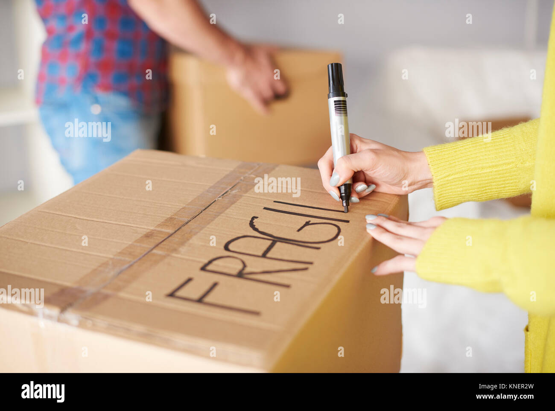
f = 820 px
Identify the one closer to the camera: the blue jeans at (96, 130) or the spot at (429, 162). Answer in a sentence.
The spot at (429, 162) sits closer.
From the viewpoint of this shot, is the spot at (36, 242) under 0.96 metres away? Yes or no?
no
Between the spot at (451, 337) and the spot at (279, 245), which is further from where the shot was taken? Answer in a sentence.
The spot at (451, 337) sits farther back.
